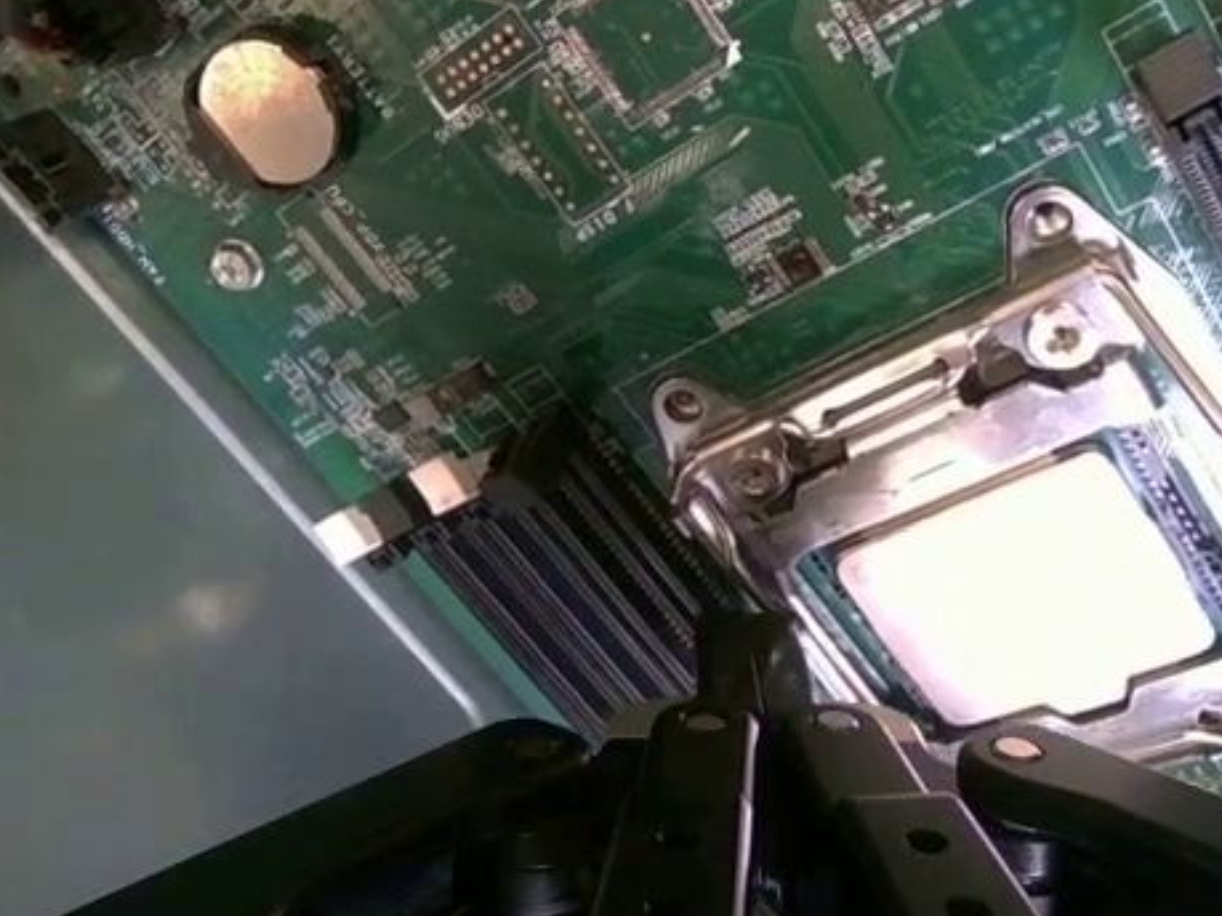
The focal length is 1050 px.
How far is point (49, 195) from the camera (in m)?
0.148
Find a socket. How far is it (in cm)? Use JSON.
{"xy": [866, 443], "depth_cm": 14.4}
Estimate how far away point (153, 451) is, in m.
0.156
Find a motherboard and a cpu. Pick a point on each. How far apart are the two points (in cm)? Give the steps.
Motherboard: at (693, 17), depth ≈ 12.9 cm
Cpu: at (1042, 589), depth ≈ 14.7 cm
Gap across the image ≈ 9.0 cm
Depth gap = 14.7 - 12.9 = 1.8 cm
Straight-line distance = √(gap across the image² + depth gap²) = √(9.0² + 1.8²) = 9.2 cm
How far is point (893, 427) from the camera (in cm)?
14.2
